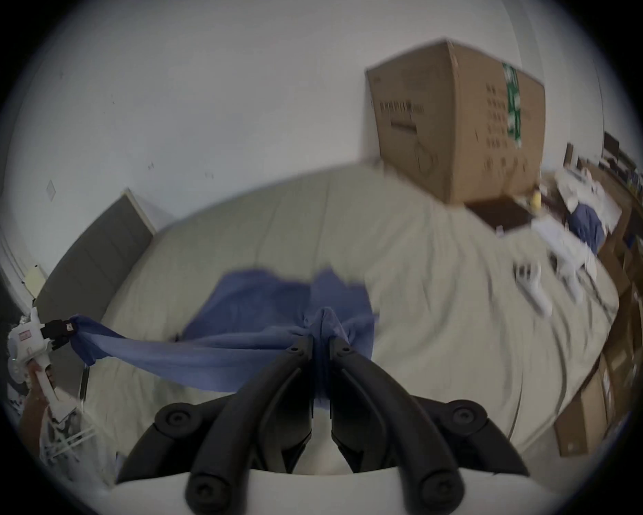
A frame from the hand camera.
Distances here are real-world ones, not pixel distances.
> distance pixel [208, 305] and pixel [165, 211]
About 101.2 cm.
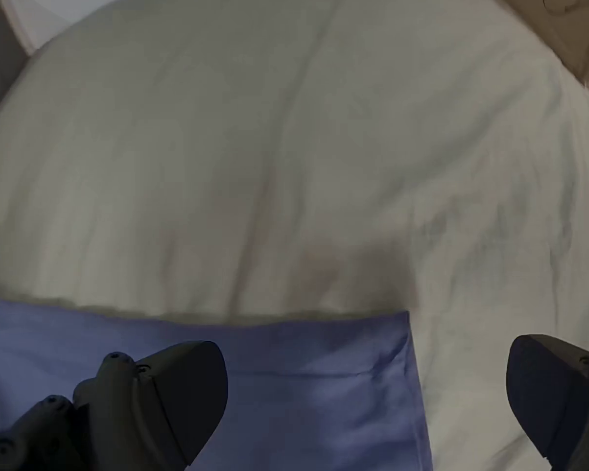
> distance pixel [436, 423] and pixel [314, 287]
About 10.7 cm.
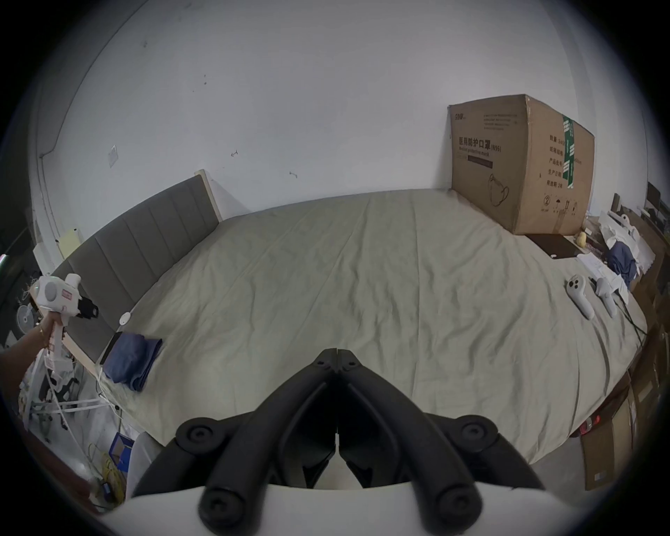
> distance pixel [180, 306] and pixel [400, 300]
About 61.3 cm.
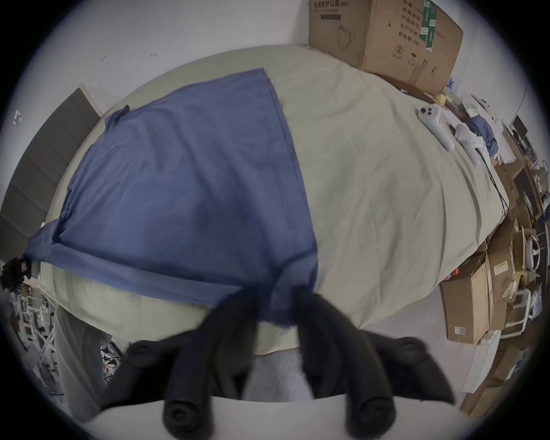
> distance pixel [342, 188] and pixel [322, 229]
About 5.0 cm.
